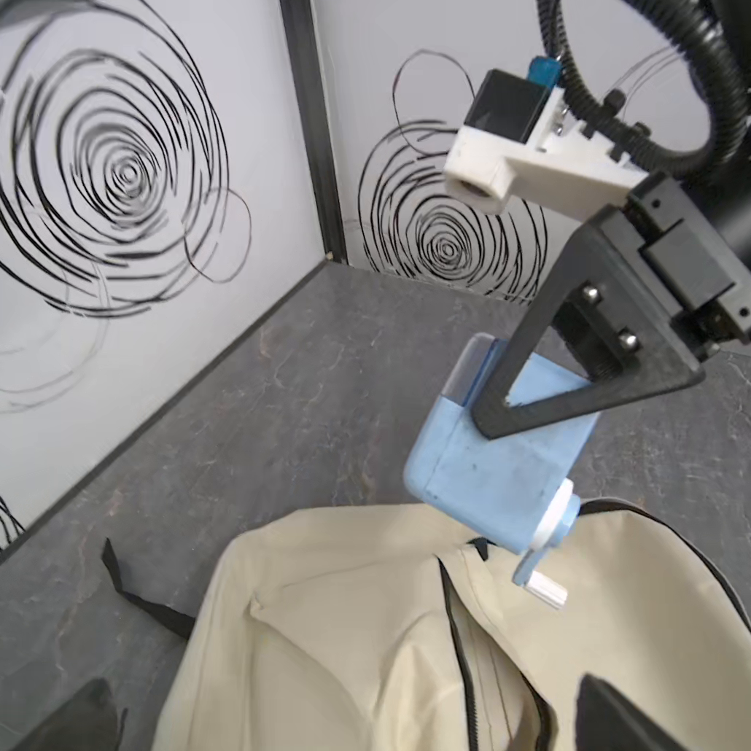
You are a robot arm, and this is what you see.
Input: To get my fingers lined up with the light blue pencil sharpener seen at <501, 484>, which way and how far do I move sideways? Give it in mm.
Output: right by 66 millimeters
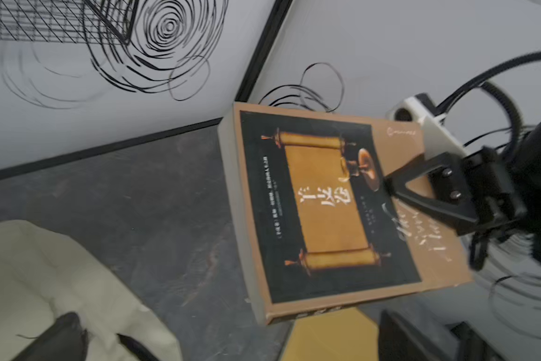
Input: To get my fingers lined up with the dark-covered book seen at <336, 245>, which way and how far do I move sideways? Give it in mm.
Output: right by 78 millimeters
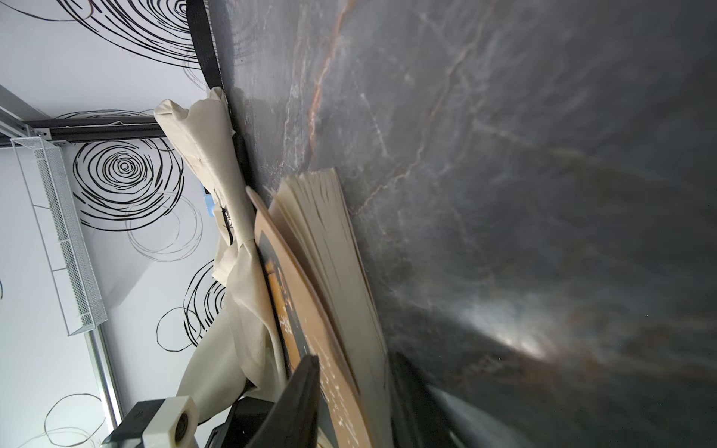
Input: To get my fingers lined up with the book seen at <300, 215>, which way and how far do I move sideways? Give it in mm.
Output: left by 23 millimeters
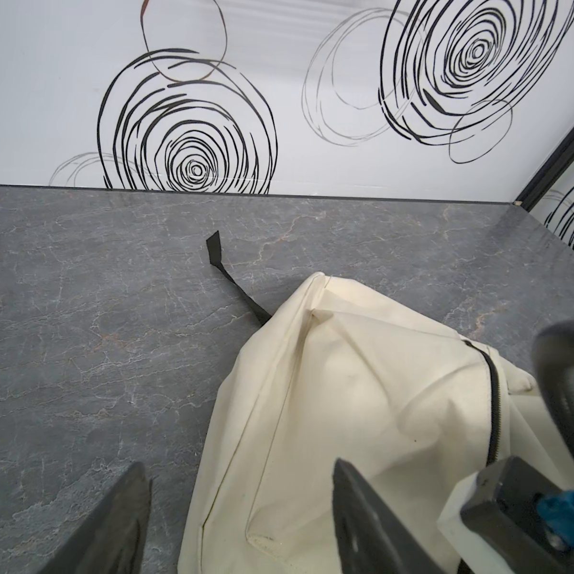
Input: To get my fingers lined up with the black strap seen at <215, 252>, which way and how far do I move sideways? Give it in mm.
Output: left by 41 millimeters
